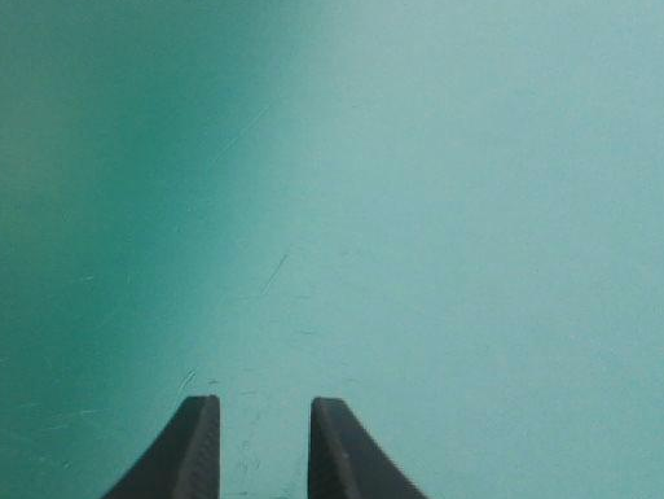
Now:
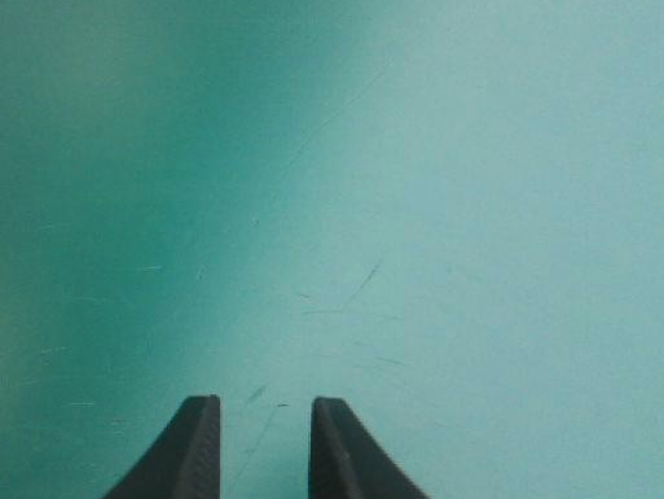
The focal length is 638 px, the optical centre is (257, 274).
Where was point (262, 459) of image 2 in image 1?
hidden
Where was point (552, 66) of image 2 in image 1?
[407, 82]
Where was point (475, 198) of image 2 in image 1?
[359, 190]
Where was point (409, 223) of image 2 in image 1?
[306, 216]
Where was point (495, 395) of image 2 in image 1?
[394, 348]
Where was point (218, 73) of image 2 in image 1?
[128, 110]
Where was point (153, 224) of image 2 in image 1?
[81, 241]
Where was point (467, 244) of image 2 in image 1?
[357, 227]
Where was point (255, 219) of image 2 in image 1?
[173, 227]
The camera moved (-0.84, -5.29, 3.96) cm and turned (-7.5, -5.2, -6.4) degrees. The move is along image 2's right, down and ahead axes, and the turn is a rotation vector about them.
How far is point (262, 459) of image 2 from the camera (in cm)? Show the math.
Same point in image 1: hidden, so can't triangulate
Estimated depth ≈ 30.2 cm
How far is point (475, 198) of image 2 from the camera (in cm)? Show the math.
Same point in image 1: (359, 190)
Lens distortion: small
With the camera's turn undone = (359, 190) rotated by (7.5, 5.2, 6.4) degrees = (437, 117)
Disparity in y = 117 - 198 = -81 px
Pixels from centre = 117 - 274 = -157 px
Depth = (focal length · move down - pixels from centre · move ahead) / disparity = (638 · (-5.29) - (-157) · 3.96) / (-81) = (-3375.02 - (-621.72)) / (-81) = -2753.3 / (-81) = 34.0 cm
